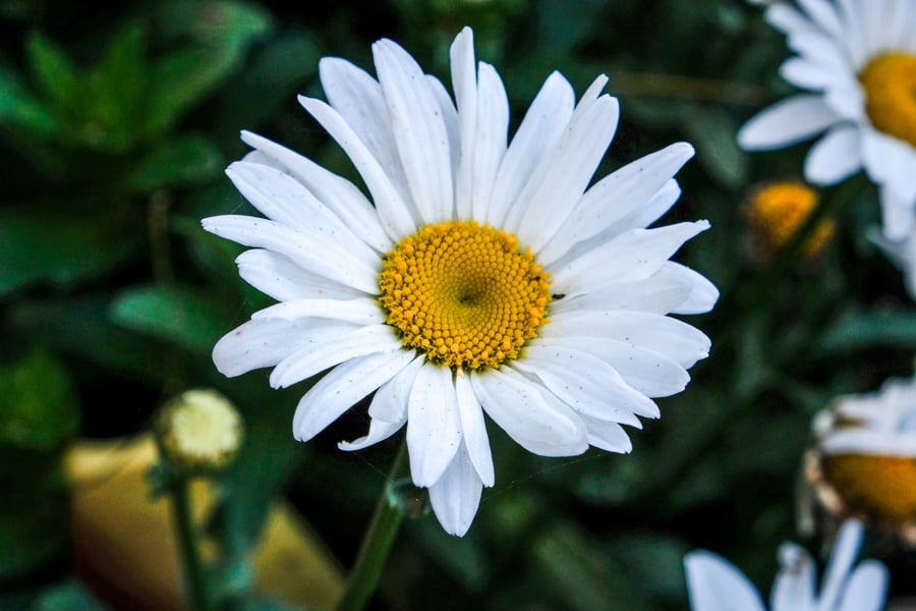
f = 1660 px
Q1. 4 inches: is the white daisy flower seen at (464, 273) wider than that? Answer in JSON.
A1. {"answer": false}

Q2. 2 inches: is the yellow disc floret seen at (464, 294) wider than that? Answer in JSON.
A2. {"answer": false}

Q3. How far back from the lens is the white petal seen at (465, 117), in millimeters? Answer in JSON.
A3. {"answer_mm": 219}

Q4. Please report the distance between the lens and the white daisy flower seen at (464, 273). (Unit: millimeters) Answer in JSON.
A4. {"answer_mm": 229}

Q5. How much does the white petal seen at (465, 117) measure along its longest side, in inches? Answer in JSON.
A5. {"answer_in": 1.0}

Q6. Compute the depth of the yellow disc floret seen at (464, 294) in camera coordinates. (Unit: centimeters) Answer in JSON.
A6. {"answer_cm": 23.2}

